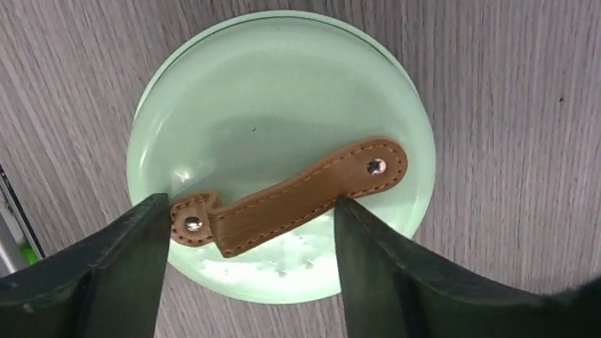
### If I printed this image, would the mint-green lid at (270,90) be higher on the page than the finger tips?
Yep

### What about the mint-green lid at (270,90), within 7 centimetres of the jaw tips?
Yep

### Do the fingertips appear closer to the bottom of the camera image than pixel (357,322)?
Nope

